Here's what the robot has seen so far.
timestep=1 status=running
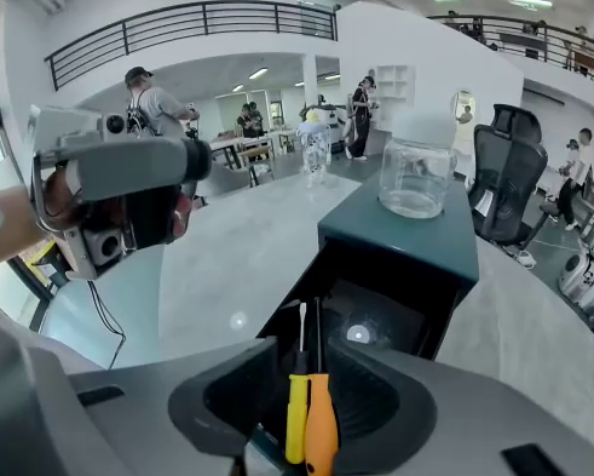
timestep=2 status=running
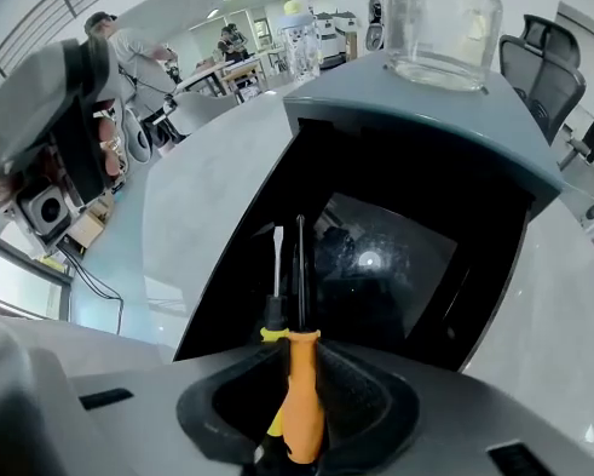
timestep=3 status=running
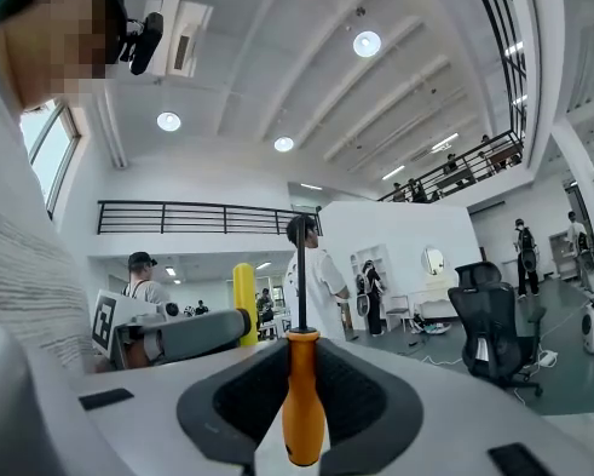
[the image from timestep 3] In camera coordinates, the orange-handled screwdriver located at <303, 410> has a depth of 0.09 m.
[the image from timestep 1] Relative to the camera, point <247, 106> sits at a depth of 4.12 m.
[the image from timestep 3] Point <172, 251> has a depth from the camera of 3.57 m.
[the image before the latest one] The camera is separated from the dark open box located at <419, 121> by 0.06 m.
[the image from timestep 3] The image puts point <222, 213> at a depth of 4.48 m.
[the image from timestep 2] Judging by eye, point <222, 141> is 0.42 m from the camera.
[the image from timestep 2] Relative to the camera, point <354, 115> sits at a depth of 0.08 m.
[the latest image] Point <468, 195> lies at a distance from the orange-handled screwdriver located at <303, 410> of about 5.39 m.
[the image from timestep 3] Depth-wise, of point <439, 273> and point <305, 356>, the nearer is point <305, 356>.
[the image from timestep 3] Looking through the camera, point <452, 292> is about 1.04 m away.
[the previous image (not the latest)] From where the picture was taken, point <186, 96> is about 0.81 m away.
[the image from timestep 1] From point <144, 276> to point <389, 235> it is 1.94 m.
